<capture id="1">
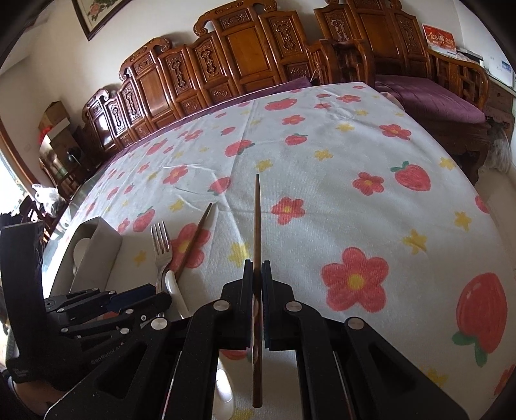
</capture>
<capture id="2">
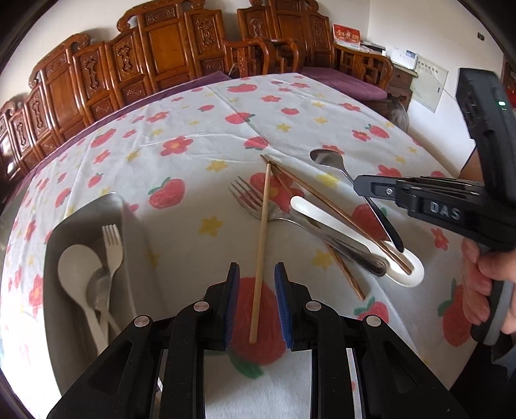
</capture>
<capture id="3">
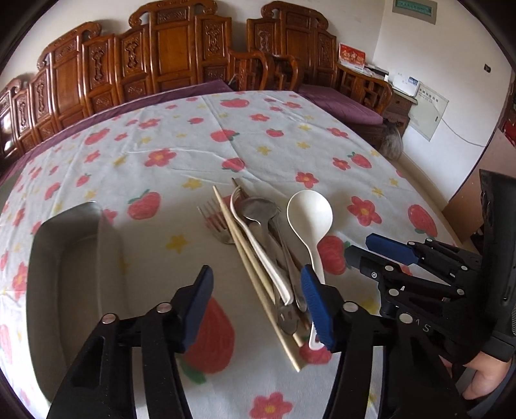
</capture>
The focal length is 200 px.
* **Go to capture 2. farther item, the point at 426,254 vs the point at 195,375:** point at 426,254
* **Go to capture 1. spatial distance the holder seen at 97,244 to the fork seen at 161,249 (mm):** 115
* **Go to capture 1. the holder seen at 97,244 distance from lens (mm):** 217
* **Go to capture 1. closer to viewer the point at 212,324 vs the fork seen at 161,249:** point at 212,324
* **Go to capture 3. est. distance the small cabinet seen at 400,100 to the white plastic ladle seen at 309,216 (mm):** 1524
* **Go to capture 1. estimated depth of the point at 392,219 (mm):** 152
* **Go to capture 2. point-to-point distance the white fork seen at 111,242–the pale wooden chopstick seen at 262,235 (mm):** 161
